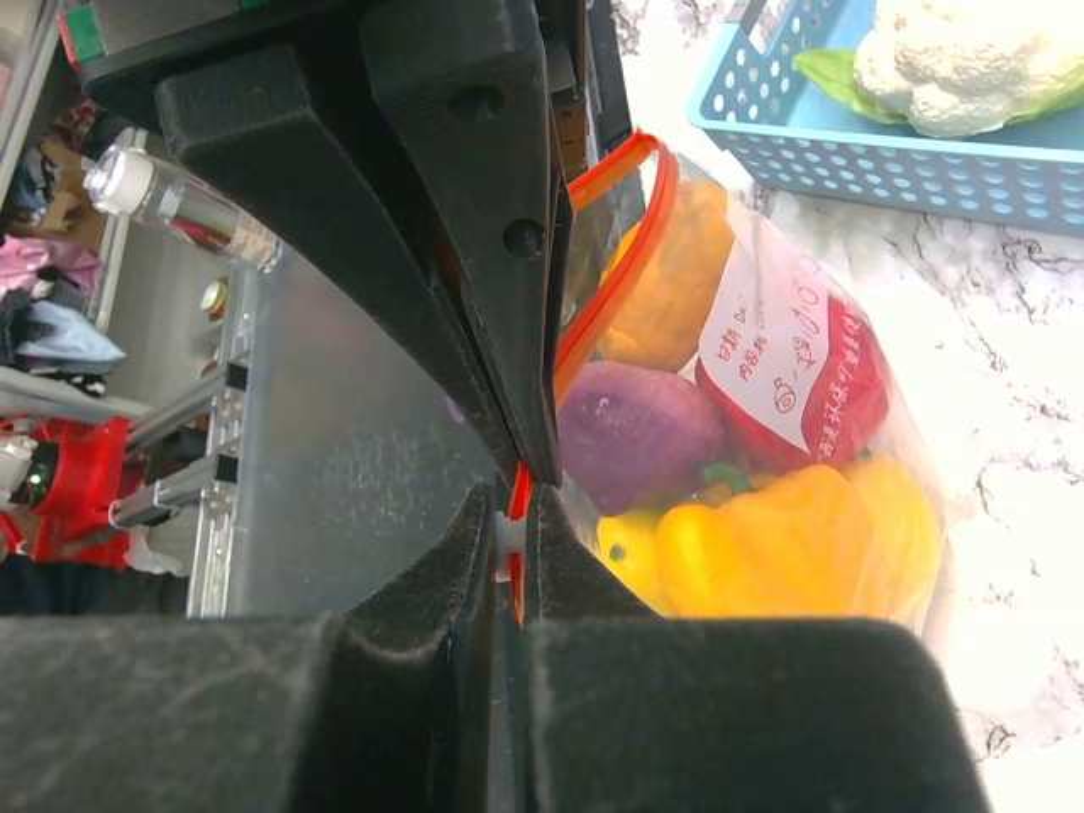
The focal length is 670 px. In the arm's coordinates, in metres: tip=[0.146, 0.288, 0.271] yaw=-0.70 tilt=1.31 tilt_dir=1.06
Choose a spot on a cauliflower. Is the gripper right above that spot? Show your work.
Cauliflower: pixel (966, 66)
Going straight down, the gripper lands at: (692, 551)
Error right in the image ≈ 0.117 m
Error up in the image ≈ 0.219 m
Image right, in the arm's axes = (cos(yaw), sin(yaw)) = (cos(-0.70), sin(-0.70)) = (0.765, -0.644)
Image up, in the arm's axes = (-sin(yaw), cos(yaw)) = (0.644, 0.765)
Move = error right × image right + error up × image up = 0.117 × (0.765, -0.644) + 0.219 × (0.644, 0.765) = (0.231, 0.092) m
New position = tip + move = (0.146, 0.288) + (0.231, 0.092) = (0.377, 0.380) m
Distance to move = √(0.231² + 0.092²) = 0.249 m
Lined up (within 0.02 m)? 0.249 ≥ 0.02, so no
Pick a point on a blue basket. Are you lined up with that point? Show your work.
Blue basket: pixel (800, 143)
Going straight down, the gripper lands at: (692, 551)
Error right in the image ≈ 0.042 m
Error up in the image ≈ 0.216 m
Image right, in the arm's axes = (cos(yaw), sin(yaw)) = (cos(-0.70), sin(-0.70)) = (0.765, -0.644)
Image up, in the arm's axes = (-sin(yaw), cos(yaw)) = (0.644, 0.765)
Move = error right × image right + error up × image up = 0.042 × (0.765, -0.644) + 0.216 × (0.644, 0.765) = (0.171, 0.138) m
New position = tip + move = (0.146, 0.288) + (0.171, 0.138) = (0.317, 0.426) m
Distance to move = √(0.171² + 0.138²) = 0.220 m
Lined up (within 0.02 m)? 0.220 ≥ 0.02, so no
